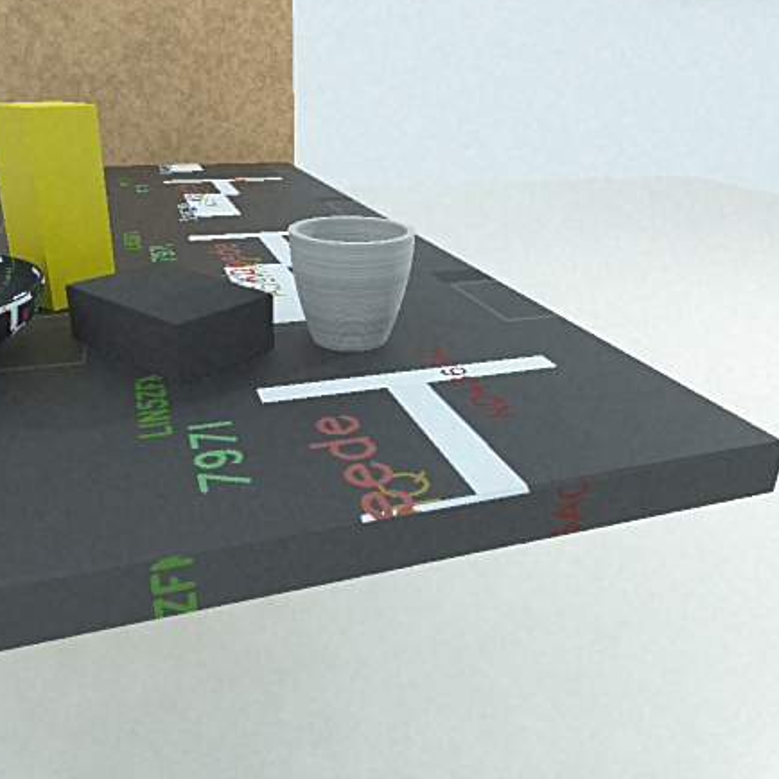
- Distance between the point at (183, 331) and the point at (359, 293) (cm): 10.0 centimeters
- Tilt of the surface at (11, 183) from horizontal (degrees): 90°
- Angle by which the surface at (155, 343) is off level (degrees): 90°
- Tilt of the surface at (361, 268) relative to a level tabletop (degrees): 84°
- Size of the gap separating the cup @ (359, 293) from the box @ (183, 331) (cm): 1.6 centimeters
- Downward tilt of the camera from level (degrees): 26°
